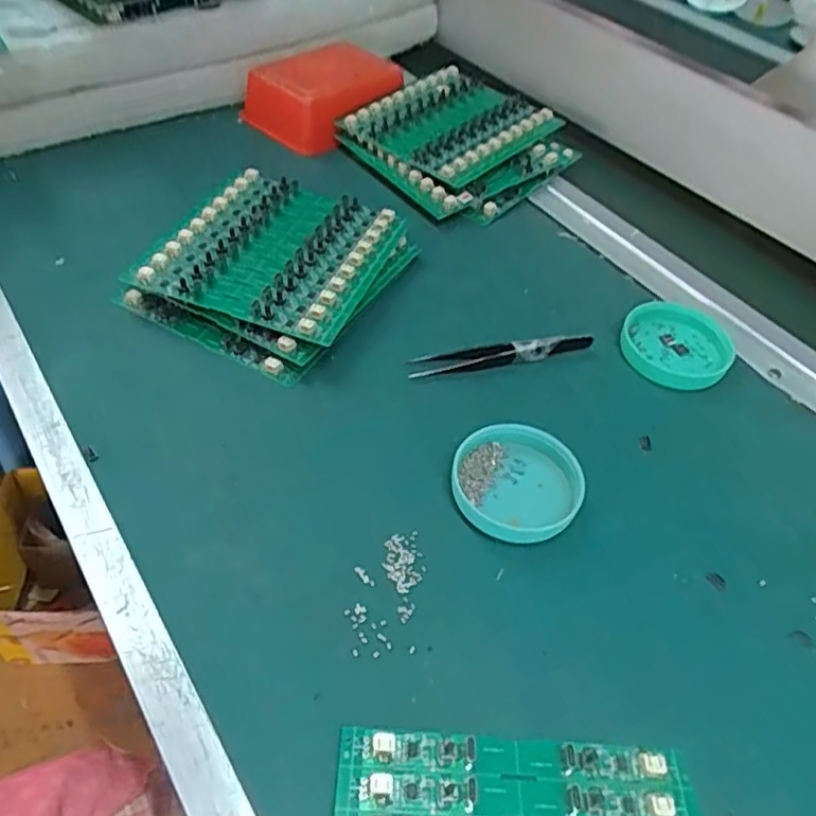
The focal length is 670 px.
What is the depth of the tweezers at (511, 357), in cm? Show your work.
Edges: (410, 372), (593, 341)
Actual size across the line of sight ≈ 11.2 cm
Size in the image = √((593 − 410)² + (372 − 341)²) = 186 px
Depth = focal length × actual size ÷ size in the image = 670 × 11.2 ÷ 186 = 40.3 cm
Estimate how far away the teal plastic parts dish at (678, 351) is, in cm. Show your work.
Edges: (619, 345), (734, 345)
Actual size across the line of sight ≈ 7.4 cm
Size in the image = 734 − 619 = 115 px
Depth = focal length × actual size ÷ size in the image = 670 × 7.4 ÷ 115 = 43.1 cm
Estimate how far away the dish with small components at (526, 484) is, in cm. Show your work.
Edges: (450, 484), (586, 484)
Actual size across the line of sight ≈ 6.9 cm
Size in the image = 586 − 450 = 136 px
Depth = focal length × actual size ÷ size in the image = 670 × 6.9 ÷ 136 = 34.0 cm
